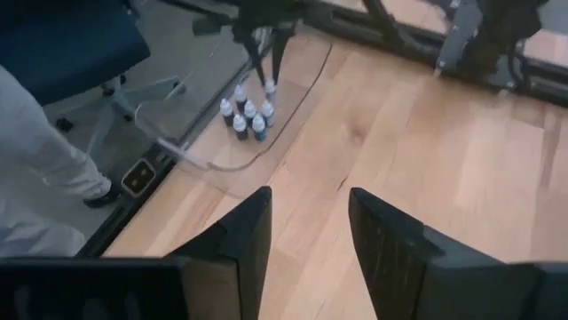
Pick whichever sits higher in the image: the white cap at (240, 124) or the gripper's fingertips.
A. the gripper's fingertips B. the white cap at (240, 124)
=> B
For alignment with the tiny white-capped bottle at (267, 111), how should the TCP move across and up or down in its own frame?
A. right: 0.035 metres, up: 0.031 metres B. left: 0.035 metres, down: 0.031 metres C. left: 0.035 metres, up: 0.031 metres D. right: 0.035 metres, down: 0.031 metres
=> B
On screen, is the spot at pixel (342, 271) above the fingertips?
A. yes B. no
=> B
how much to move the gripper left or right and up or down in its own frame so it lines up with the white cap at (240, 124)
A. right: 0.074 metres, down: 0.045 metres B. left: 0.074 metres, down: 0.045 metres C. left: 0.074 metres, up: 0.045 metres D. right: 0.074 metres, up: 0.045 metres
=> B
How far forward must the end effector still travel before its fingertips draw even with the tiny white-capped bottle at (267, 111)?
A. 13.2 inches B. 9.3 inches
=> A
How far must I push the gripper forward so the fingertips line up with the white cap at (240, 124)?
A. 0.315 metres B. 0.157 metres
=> A
